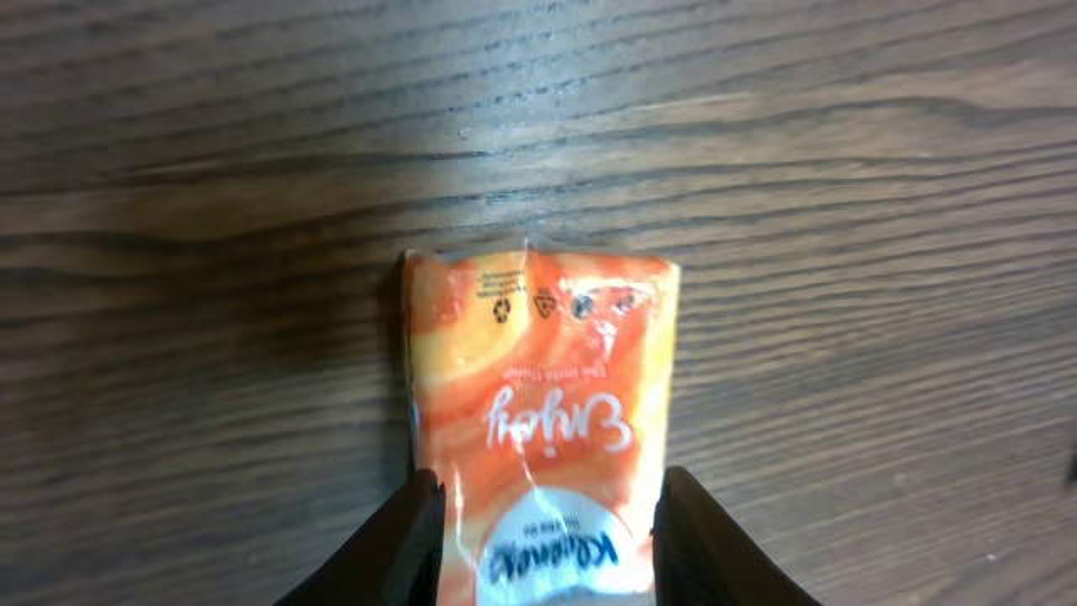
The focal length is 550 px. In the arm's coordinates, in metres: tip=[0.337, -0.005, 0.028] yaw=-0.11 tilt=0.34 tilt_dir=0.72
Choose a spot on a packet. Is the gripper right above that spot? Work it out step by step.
Packet: pixel (547, 512)
Going straight down, the gripper lands at: (522, 467)
Offset right in the picture ~ 0.005 m
Offset up in the picture ~ -0.010 m
Picture right, in the arm's axes = (cos(yaw), sin(yaw)) = (cos(-0.11), sin(-0.11)) = (0.994, -0.110)
Picture up, in the arm's axes = (-sin(yaw), cos(yaw)) = (0.110, 0.994)
Move = offset right * picture right + offset up * picture up = 0.005 * (0.994, -0.110) + (-0.010) * (0.110, 0.994) = (0.004, -0.010) m
Target = tip + move = (0.337, -0.005) + (0.004, -0.010) = (0.341, -0.015) m
Distance to move = sqrt(0.004**2 + (-0.010)**2) = 0.011 m
Lined up (within 0.02 m)? 0.011 < 0.02, so yes
